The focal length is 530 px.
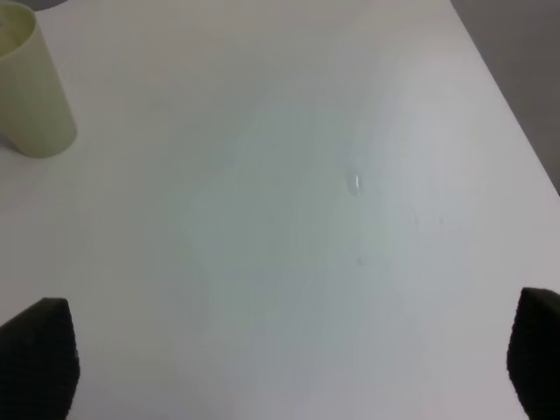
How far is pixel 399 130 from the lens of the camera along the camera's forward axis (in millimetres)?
534

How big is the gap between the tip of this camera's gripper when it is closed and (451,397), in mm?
292

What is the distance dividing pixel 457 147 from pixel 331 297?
0.21 metres

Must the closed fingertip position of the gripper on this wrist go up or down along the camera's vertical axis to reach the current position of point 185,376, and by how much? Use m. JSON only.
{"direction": "down", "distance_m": 0.087}

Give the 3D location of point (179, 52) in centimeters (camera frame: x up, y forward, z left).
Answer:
(18.7, 61.9, 11.5)

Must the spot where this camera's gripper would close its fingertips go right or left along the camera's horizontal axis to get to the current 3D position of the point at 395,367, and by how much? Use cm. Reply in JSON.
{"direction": "right", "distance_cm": 8.1}

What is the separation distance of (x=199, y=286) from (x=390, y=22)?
1.380 feet

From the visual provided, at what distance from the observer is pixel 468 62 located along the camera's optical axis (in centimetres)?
60.0

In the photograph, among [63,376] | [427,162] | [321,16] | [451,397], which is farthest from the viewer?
[321,16]

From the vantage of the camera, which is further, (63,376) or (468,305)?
(468,305)

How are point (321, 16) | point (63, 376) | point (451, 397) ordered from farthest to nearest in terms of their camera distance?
point (321, 16) → point (451, 397) → point (63, 376)

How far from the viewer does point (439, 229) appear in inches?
18.03

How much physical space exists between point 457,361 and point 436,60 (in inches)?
14.11

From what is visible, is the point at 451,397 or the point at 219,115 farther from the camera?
the point at 219,115

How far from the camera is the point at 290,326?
1.324ft

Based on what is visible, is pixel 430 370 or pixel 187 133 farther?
pixel 187 133

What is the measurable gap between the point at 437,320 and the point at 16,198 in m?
0.38

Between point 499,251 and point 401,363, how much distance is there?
0.444 feet

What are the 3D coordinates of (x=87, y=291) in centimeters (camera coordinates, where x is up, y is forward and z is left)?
(-6.3, 42.5, 15.2)

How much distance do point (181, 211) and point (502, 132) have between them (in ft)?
1.07

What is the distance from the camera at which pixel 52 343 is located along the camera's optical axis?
0.351 feet

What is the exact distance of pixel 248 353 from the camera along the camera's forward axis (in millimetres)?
391

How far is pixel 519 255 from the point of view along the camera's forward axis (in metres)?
0.44

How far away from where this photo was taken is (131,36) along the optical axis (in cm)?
63.9

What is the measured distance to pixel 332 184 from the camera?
49.2 centimetres

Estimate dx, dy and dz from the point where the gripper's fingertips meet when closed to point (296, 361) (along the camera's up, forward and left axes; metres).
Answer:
(-0.078, 0.267, -0.009)

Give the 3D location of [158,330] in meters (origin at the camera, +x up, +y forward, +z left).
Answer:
(-0.089, 0.403, 0.091)
